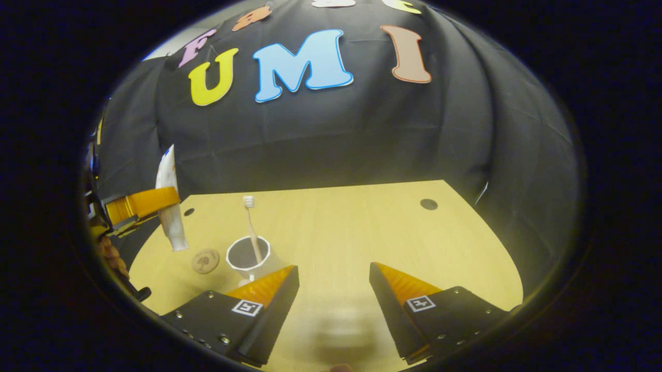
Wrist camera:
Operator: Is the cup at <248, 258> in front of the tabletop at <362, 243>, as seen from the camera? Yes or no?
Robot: Yes.
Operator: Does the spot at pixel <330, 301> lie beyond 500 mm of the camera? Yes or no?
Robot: No.
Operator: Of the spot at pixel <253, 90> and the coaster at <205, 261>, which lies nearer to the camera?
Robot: The coaster at <205, 261>.
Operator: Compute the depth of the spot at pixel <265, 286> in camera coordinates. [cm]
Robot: 9.9 cm.
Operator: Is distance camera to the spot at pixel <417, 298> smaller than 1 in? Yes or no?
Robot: No.
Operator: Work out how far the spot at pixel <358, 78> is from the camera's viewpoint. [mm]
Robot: 407 mm.
